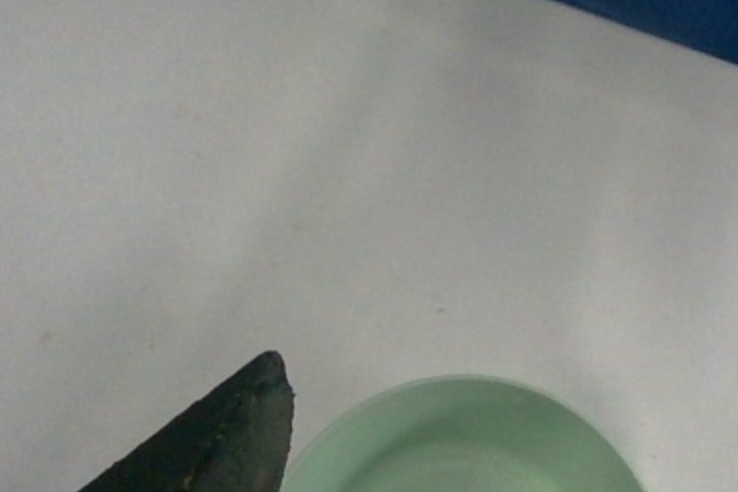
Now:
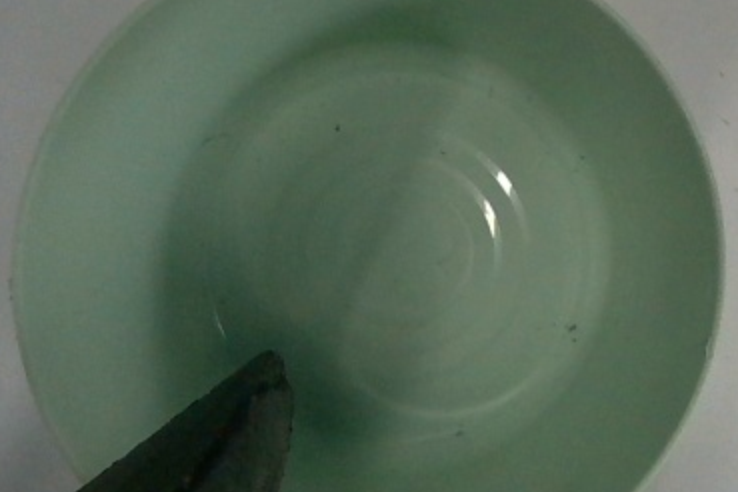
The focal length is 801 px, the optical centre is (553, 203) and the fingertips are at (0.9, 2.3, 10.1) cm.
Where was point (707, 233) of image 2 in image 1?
out of view
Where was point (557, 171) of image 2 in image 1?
out of view
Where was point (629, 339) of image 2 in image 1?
out of view
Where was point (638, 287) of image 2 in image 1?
out of view
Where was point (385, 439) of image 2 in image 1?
out of view
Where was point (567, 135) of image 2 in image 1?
[550, 484]
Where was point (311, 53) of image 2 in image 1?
[377, 460]
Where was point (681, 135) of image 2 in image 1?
[626, 472]
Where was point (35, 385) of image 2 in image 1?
out of view
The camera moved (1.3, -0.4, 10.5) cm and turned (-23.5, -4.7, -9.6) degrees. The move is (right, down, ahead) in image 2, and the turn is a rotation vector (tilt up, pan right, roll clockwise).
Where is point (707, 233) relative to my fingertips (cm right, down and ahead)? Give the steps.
Same point in image 1: out of view, so can't triangulate
Estimated depth ≈ 16.1 cm
Right of the camera = (x - centre x) * depth / focal length = (707 - 553) * 16.1 / 801 = 3.1 cm
Down from the camera = (y - centre y) * depth / focal length = (233 - 203) * 16.1 / 801 = 0.6 cm
From the fingertips = (right, down, depth) - fingertips = (3.1, 0.6, 16.1) - (0.9, 2.3, 10.1) = (2.2, -1.7, 6.0) cm
Between the fingers? no
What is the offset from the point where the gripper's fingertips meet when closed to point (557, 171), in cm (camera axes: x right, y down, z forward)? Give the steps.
Same point in image 1: out of view, so can't triangulate
Estimated depth ≈ 18.4 cm
Right of the camera = (x - centre x) * depth / focal length = (557 - 553) * 18.4 / 801 = 0.1 cm
Down from the camera = (y - centre y) * depth / focal length = (171 - 203) * 18.4 / 801 = -0.7 cm
From the fingertips = (right, down, depth) - fingertips = (0.1, -0.7, 18.4) - (0.9, 2.3, 10.1) = (-0.8, -3.0, 8.3) cm
Between the fingers? no
